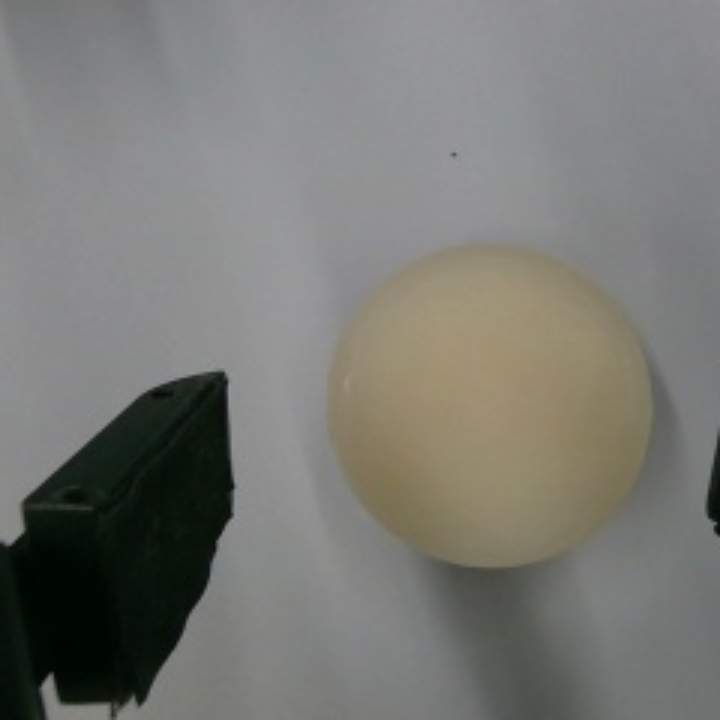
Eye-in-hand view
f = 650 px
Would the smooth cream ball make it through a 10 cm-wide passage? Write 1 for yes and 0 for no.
1
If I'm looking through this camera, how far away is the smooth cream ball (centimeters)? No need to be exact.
Looks like 13 cm.
